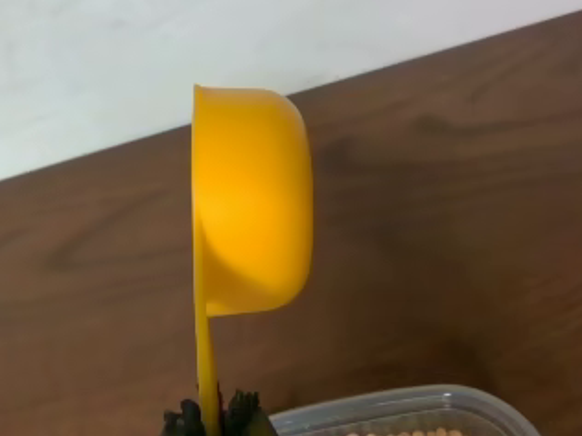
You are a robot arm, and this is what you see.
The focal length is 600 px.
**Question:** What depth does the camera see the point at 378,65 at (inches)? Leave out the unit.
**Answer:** 20.7

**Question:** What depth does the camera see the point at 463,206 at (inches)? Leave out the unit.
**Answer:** 17.0

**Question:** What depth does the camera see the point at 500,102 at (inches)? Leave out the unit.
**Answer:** 19.1

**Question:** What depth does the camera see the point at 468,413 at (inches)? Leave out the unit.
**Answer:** 11.1

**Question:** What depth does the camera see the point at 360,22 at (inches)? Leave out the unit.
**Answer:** 19.2

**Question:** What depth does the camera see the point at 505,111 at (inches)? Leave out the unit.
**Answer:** 18.9

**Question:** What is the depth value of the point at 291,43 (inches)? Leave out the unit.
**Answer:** 19.1

